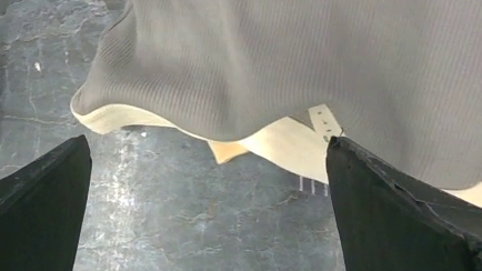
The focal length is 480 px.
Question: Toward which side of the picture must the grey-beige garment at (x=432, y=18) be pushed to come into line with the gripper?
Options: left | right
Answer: left

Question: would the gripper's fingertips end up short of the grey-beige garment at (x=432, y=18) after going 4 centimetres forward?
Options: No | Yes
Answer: Yes

